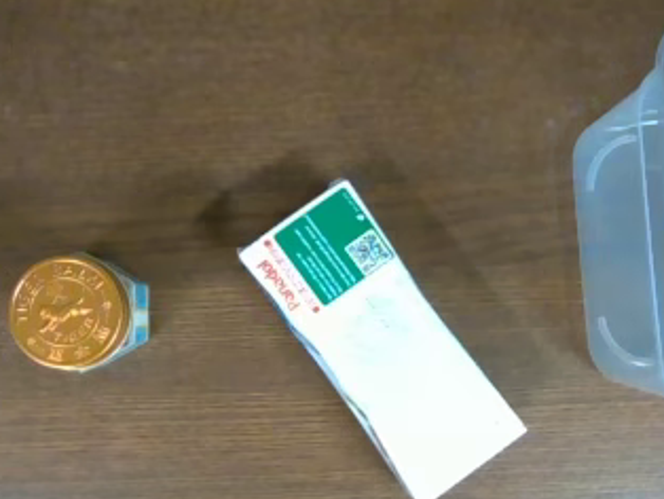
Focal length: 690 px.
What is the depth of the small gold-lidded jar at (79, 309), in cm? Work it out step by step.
True size ~ 4.0 cm
Opposite edges: (79, 254), (79, 371)
Size in pixels = 371 - 254 = 117 px
Distance = focal length * true size / size in pixels = 690 * 4.0 / 117 = 23.6 cm
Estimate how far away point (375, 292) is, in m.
0.263
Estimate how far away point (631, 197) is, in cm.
25.0
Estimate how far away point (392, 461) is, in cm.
26.6
